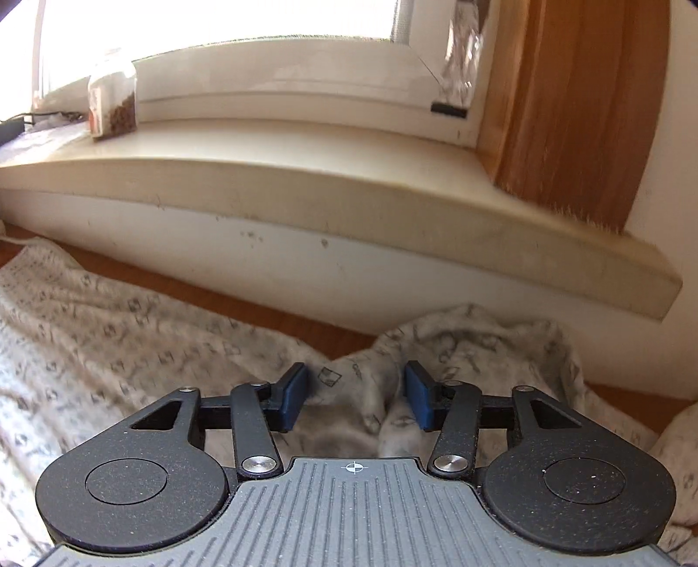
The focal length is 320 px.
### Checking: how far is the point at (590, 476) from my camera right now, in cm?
Approximately 4.4 cm

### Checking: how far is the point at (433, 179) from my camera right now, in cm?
Approximately 12.5 cm

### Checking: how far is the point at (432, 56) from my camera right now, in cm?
Approximately 18.5 cm

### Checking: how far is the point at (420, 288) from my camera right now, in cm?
Approximately 17.6 cm

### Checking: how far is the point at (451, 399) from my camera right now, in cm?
Approximately 9.5 cm

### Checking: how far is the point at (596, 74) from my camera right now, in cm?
Approximately 8.5 cm

